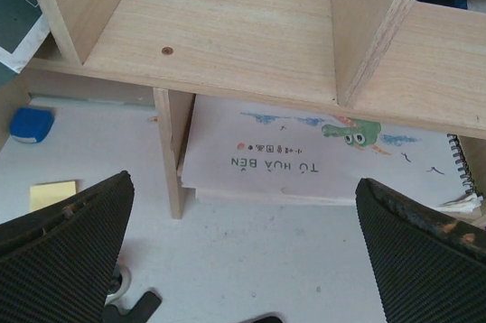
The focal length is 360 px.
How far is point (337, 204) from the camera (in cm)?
33.7
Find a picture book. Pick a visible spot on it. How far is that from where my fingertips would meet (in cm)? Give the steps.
Where the fingertips would meet: pixel (244, 183), depth: about 14.9 cm
Picture book: pixel (322, 157), depth: about 35.5 cm
Ahead = object depth - fingertip depth = 35.5 - 14.9 = 20.6 cm
Right of the fingertips: about 7.5 cm
Down from the fingertips: about -0.2 cm
Total distance = sqrt(ahead^2 + right^2 + down^2) = sqrt(20.6^2 + 7.5^2 + (-0.2)^2) = 21.9 cm
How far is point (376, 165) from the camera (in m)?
0.36
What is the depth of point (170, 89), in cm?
25.1
